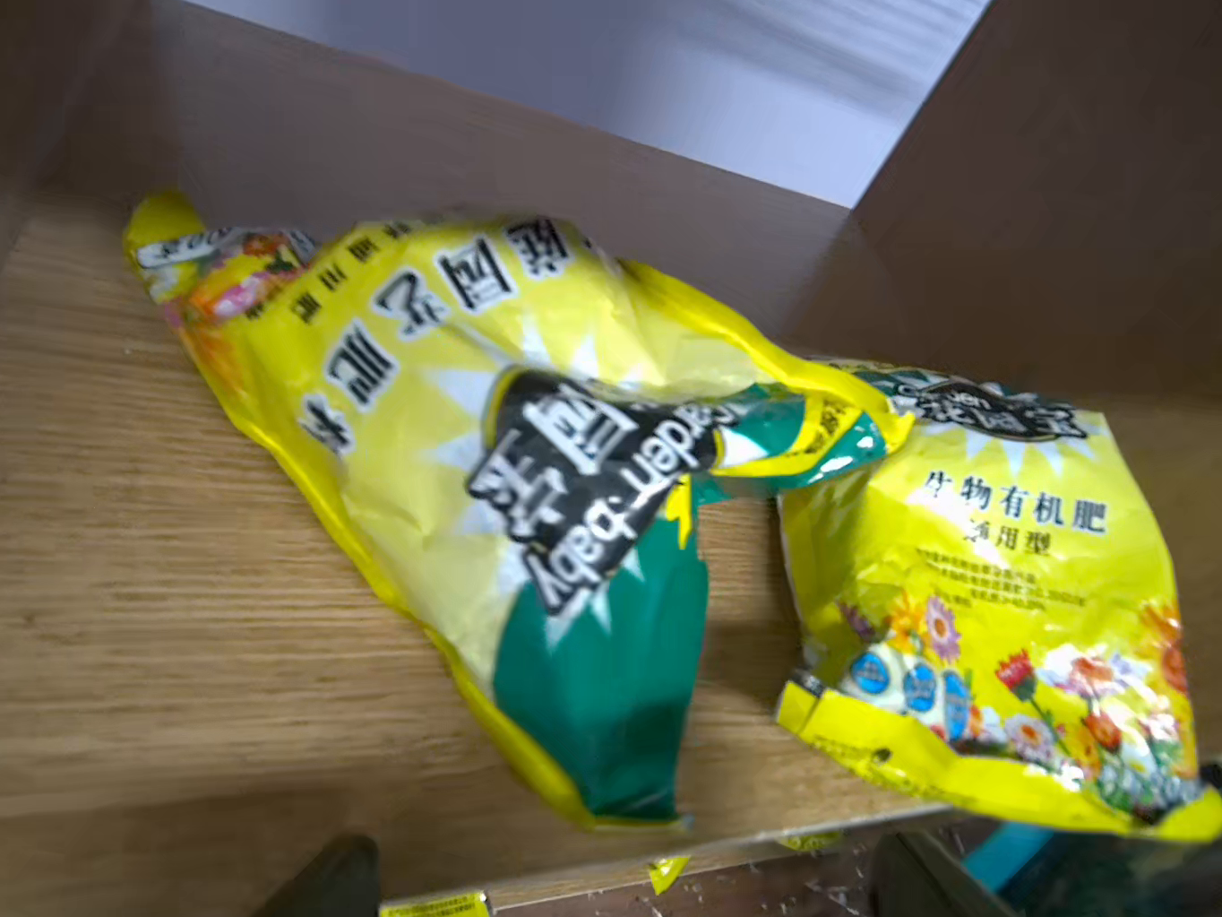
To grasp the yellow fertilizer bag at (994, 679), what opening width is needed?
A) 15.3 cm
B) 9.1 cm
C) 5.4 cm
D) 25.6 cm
B
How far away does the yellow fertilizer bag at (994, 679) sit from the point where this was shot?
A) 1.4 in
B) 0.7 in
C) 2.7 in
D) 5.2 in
D
